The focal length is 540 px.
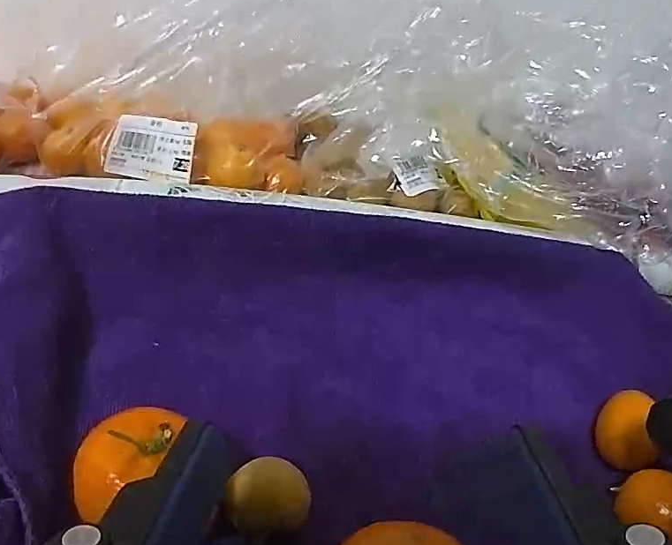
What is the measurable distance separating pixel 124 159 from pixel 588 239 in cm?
28.0

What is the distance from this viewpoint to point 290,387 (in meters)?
0.206

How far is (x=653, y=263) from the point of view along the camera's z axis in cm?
34.0

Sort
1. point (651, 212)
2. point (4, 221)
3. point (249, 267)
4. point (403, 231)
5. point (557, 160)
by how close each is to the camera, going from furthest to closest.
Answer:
1. point (557, 160)
2. point (651, 212)
3. point (403, 231)
4. point (249, 267)
5. point (4, 221)

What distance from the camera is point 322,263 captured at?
0.258m

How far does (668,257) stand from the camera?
345 mm

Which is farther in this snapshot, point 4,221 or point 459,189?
point 459,189

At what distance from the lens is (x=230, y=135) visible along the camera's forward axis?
304 mm

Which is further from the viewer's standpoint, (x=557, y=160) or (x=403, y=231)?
(x=557, y=160)

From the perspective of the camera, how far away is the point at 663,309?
10.53 inches

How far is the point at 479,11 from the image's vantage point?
33.8 cm

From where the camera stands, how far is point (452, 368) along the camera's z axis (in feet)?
0.777

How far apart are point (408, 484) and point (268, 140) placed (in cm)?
21.6

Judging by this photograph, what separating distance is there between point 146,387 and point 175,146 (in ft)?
0.500

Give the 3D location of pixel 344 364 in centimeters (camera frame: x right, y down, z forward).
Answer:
(0.4, 3.8, 22.4)

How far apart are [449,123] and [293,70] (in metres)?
0.104

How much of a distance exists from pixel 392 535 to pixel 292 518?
33mm

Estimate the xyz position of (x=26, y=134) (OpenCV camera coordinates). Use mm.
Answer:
(-194, -87, 292)

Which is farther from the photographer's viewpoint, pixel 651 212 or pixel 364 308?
pixel 651 212

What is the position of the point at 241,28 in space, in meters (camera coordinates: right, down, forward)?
(-0.060, -0.152, 0.310)

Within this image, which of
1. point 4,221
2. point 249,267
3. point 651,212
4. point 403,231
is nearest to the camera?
point 4,221

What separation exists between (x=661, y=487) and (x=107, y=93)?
1.155ft

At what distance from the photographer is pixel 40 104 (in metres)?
0.303
